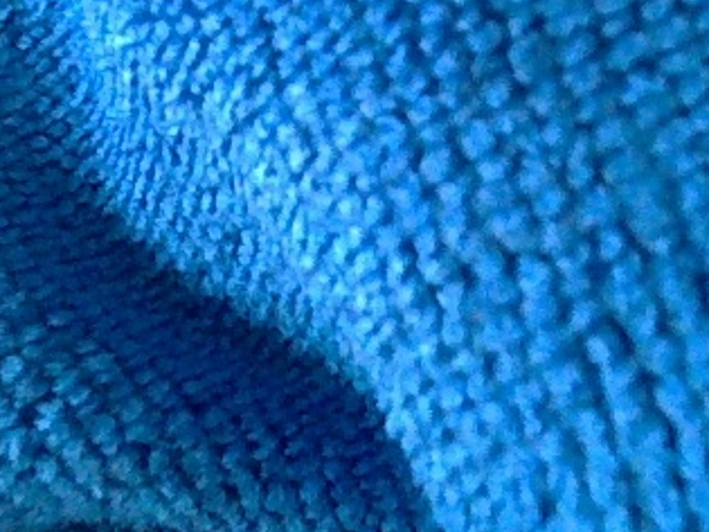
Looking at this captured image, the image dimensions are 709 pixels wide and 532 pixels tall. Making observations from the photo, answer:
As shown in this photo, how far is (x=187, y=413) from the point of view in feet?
0.217

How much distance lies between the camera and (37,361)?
0.068 metres

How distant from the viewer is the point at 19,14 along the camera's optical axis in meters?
0.086

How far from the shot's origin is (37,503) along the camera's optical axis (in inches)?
2.60

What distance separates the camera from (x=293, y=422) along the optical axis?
6.6cm

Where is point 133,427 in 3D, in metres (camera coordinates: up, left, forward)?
(-0.011, 0.015, 0.065)

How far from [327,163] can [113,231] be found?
0.96 inches

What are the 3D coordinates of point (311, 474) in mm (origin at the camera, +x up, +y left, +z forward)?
(-14, 3, 65)

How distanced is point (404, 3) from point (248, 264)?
2.2 centimetres

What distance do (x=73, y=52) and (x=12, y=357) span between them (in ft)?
0.090

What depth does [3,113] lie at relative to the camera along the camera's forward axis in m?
0.083

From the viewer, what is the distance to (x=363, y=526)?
64 mm

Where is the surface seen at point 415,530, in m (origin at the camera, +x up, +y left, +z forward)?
(-0.018, -0.004, 0.064)

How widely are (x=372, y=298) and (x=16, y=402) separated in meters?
0.026

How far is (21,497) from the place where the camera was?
66 millimetres

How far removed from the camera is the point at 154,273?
0.074 meters

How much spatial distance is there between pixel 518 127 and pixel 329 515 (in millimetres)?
30
